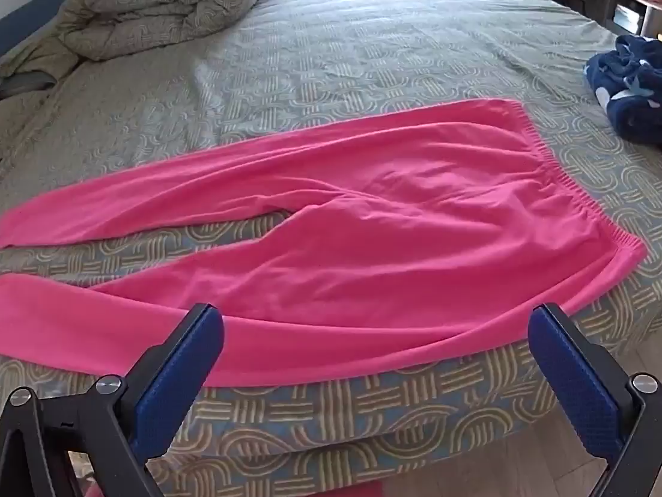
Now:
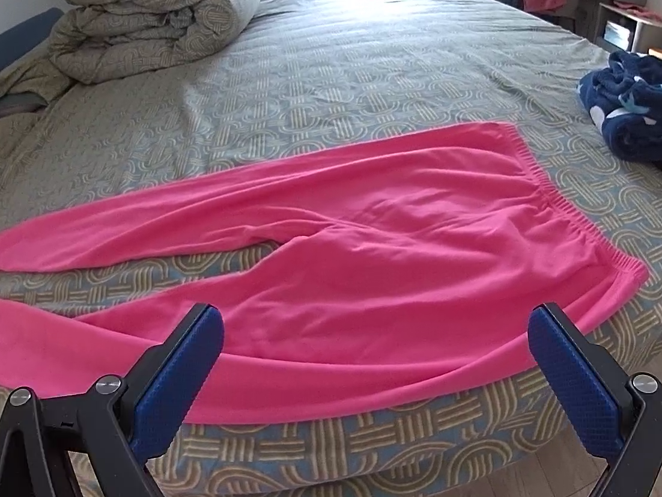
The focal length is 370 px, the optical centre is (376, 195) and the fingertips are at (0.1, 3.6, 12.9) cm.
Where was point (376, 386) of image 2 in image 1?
[384, 349]
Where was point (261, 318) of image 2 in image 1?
[273, 283]
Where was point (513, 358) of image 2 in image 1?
[515, 326]
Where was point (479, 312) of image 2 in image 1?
[482, 280]
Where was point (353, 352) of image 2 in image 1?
[362, 316]
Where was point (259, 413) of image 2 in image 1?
[270, 375]
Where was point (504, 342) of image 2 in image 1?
[506, 309]
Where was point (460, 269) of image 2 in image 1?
[465, 239]
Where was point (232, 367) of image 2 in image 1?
[245, 331]
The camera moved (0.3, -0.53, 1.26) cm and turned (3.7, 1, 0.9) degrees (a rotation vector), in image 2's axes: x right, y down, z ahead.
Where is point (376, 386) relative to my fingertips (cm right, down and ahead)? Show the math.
Same point in image 1: (384, 349)
Lens distortion: too large to triangulate
Estimated depth ≈ 23.9 cm
Right of the camera ≈ 0.1 cm
Down from the camera ≈ 13.6 cm
From the fingertips = (right, down, depth) - fingertips = (0.1, 13.6, 23.9) - (0.1, 3.6, 12.9) = (0.0, 10.0, 11.0) cm
Is that point where the fingertips would close? no
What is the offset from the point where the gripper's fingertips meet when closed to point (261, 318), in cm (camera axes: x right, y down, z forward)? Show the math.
Same point in image 1: (273, 283)
Lens distortion: small
Without the rotation = (273, 283) rotated by (-3.7, -1, -0.9) degrees = (266, 311)
Shift in y = 311 - 318 = -7 px, too small to triangulate
Estimated depth ≈ 28.7 cm
Right of the camera ≈ -9.6 cm
Down from the camera ≈ 10.3 cm
From the fingertips = (right, down, depth) - fingertips = (-9.6, 10.3, 28.7) - (0.1, 3.6, 12.9) = (-9.7, 6.7, 15.8) cm
Is that point where the fingertips would close? no
